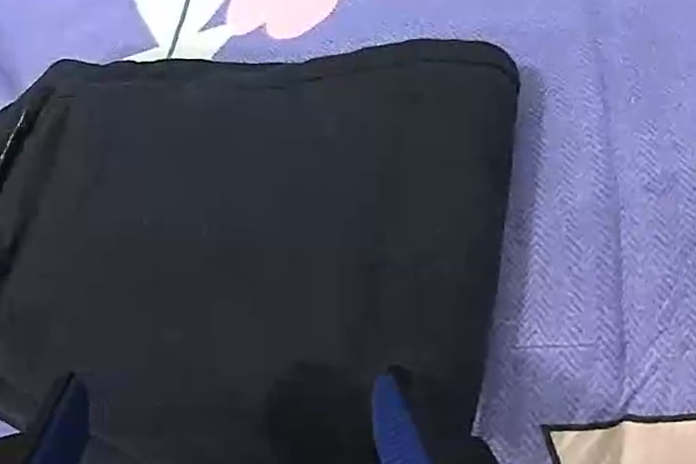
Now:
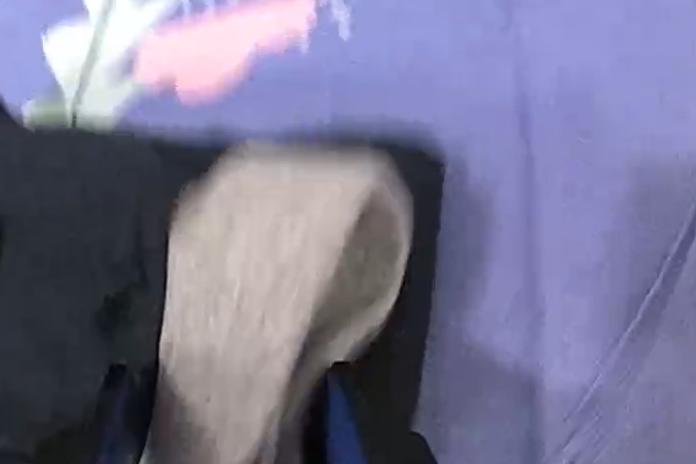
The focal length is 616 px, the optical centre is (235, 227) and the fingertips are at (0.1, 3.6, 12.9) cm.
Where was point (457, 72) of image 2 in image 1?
[531, 3]
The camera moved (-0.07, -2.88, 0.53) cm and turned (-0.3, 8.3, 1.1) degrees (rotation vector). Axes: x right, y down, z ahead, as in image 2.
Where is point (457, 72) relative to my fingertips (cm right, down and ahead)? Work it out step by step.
In image 1: (531, 3)
Lens distortion: too large to triangulate
Depth: about 20.1 cm
Right of the camera: about 7.8 cm
Down from the camera: about -5.4 cm
From the fingertips = (right, down, depth) - fingertips = (7.8, -5.4, 20.1) - (0.1, 3.6, 12.9) = (7.7, -9.0, 7.2) cm
Between the fingers? no
